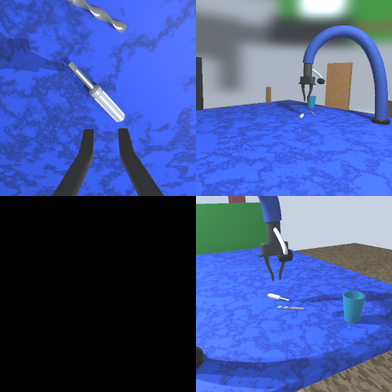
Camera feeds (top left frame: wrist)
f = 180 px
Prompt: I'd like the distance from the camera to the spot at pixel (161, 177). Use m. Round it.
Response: 0.35 metres

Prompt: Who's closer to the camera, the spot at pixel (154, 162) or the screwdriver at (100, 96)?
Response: The screwdriver at (100, 96)

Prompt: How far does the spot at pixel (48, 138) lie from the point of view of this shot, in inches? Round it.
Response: 11 inches

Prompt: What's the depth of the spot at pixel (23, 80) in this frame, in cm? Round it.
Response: 23 centimetres

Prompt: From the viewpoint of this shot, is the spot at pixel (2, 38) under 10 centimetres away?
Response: No

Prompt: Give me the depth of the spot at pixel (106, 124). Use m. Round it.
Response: 0.27 metres

